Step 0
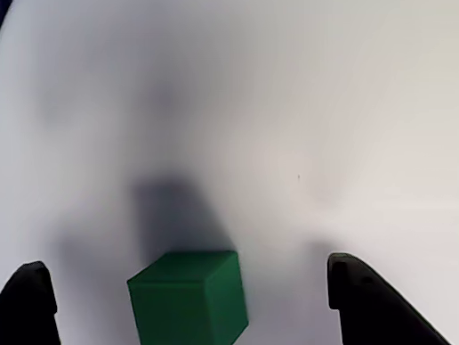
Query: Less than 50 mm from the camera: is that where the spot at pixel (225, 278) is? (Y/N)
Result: N
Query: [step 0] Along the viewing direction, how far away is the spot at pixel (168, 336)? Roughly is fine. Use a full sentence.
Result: Relative to the camera, the spot at pixel (168, 336) sits at a depth of 112 mm.
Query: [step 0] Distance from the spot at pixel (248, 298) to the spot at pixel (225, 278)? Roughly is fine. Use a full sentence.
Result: The straight-line distance between the spot at pixel (225, 278) and the spot at pixel (248, 298) is 13 mm.
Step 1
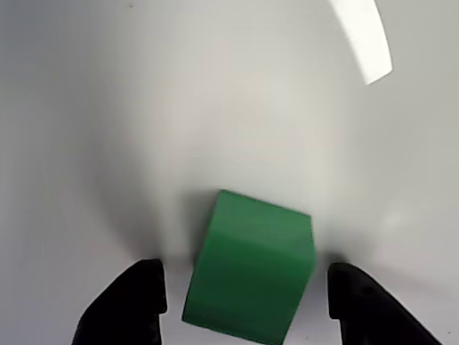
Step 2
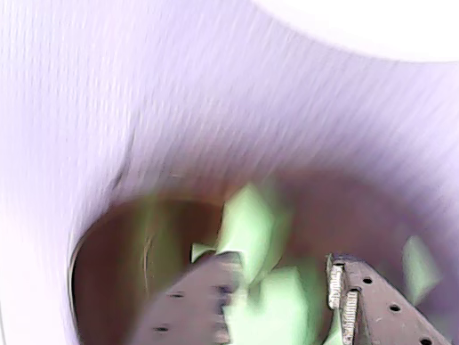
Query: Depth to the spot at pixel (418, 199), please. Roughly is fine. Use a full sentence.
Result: The range from the camera to the spot at pixel (418, 199) is 216 mm.
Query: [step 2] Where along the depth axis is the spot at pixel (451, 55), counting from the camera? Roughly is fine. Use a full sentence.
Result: Measured from the camera, the spot at pixel (451, 55) is 190 mm away.
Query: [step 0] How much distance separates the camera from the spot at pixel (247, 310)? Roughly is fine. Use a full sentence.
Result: The camera sees the spot at pixel (247, 310) at a depth of 127 mm.
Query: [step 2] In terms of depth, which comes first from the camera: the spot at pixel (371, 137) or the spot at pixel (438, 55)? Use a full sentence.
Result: Between the spot at pixel (438, 55) and the spot at pixel (371, 137), the nearer to the camera turns out to be the spot at pixel (438, 55).
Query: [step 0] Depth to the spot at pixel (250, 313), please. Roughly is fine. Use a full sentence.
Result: Along the camera's viewing axis, the spot at pixel (250, 313) is 127 mm out.
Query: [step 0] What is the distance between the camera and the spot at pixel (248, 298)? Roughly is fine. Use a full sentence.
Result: The z-distance from the camera to the spot at pixel (248, 298) is 125 mm.
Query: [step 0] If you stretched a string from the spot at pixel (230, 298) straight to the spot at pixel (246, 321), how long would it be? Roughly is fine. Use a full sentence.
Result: The segment joining the spot at pixel (230, 298) and the spot at pixel (246, 321) has a length of 12 mm.
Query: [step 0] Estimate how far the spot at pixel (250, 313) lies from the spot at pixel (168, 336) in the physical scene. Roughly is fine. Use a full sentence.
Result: The spot at pixel (250, 313) lies at a distance from the spot at pixel (168, 336) of about 25 mm.
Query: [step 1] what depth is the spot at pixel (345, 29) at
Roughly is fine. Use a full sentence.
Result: The camera sees the spot at pixel (345, 29) at a depth of 96 mm.
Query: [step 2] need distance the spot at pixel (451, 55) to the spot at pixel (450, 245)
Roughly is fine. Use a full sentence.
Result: Taking depth into account, the spot at pixel (451, 55) and the spot at pixel (450, 245) are 89 mm apart.
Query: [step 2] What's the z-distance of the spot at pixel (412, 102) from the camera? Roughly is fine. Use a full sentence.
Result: The spot at pixel (412, 102) has a depth from the camera of 210 mm.
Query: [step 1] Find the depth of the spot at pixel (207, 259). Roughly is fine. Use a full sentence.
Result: As far as I can tell, the spot at pixel (207, 259) is 94 mm from the camera.
